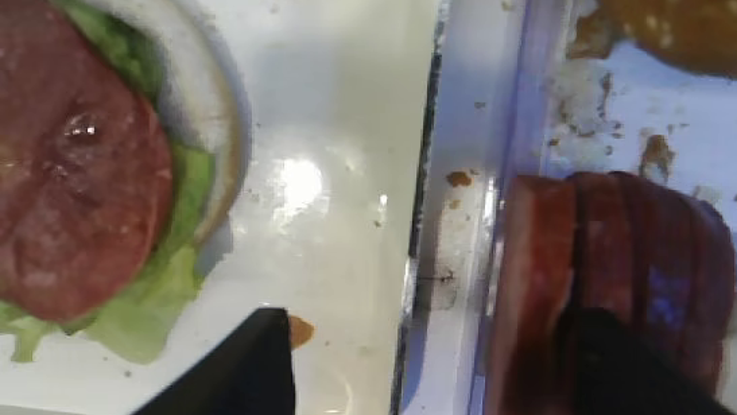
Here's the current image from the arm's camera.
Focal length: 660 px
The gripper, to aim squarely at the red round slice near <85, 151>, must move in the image up.
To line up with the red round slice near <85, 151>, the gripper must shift left.
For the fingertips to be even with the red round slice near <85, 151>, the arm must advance fifty millimetres.
